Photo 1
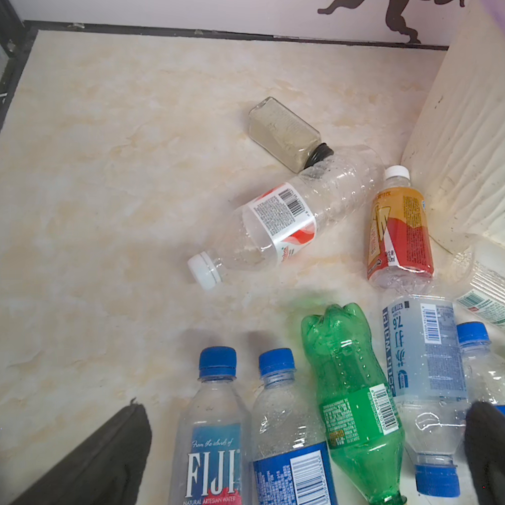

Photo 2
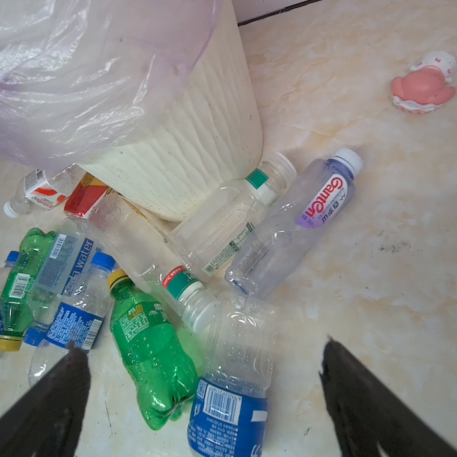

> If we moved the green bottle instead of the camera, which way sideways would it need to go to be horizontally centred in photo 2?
Right
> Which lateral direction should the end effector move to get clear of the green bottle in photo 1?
Left
